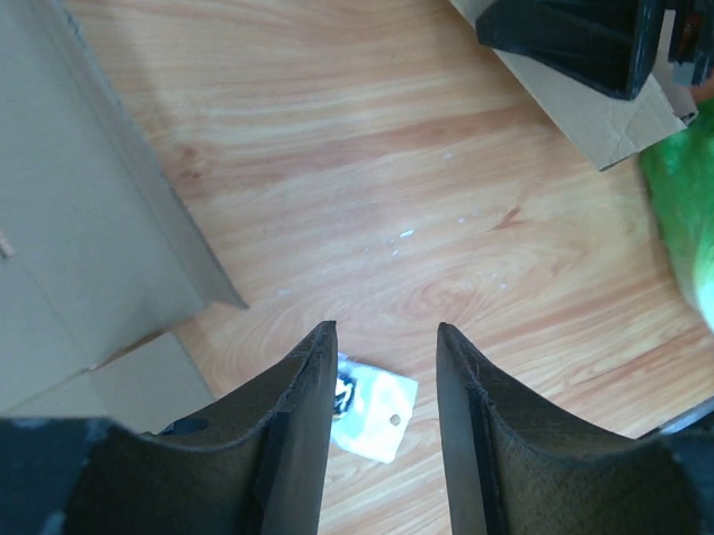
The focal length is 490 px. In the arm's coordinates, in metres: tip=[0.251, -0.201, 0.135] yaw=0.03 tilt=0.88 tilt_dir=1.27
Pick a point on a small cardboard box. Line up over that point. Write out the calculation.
Small cardboard box: pixel (612, 126)
Going straight down, the gripper lands at: (299, 289)
Offset right in the picture ≈ 0.146 m
Offset up in the picture ≈ 0.088 m
Picture right, in the arm's axes = (cos(yaw), sin(yaw)) = (cos(0.03), sin(0.03)) = (1.000, 0.030)
Picture up, in the arm's axes = (-sin(yaw), cos(yaw)) = (-0.030, 1.000)
Move = offset right × picture right + offset up × picture up = 0.146 × (1.000, 0.030) + 0.088 × (-0.030, 1.000) = (0.143, 0.092) m
New position = tip + move = (0.251, -0.201) + (0.143, 0.092) = (0.394, -0.109) m
Length of the move = √(0.143² + 0.092²) = 0.170 m
Lined up already (within 0.02 m)? 0.170 ≥ 0.02, so no
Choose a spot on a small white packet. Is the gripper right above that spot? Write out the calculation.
Small white packet: pixel (376, 393)
Going straight down, the gripper lands at: (299, 289)
Offset right in the picture ≈ 0.043 m
Offset up in the picture ≈ -0.061 m
Picture right, in the arm's axes = (cos(yaw), sin(yaw)) = (cos(0.03), sin(0.03)) = (1.000, 0.030)
Picture up, in the arm's axes = (-sin(yaw), cos(yaw)) = (-0.030, 1.000)
Move = offset right × picture right + offset up × picture up = 0.043 × (1.000, 0.030) + (-0.061) × (-0.030, 1.000) = (0.045, -0.060) m
New position = tip + move = (0.251, -0.201) + (0.045, -0.060) = (0.296, -0.261) m
Length of the move = √(0.045² + (-0.060)²) = 0.075 m
Lined up (within 0.02 m)? 0.075 ≥ 0.02, so no
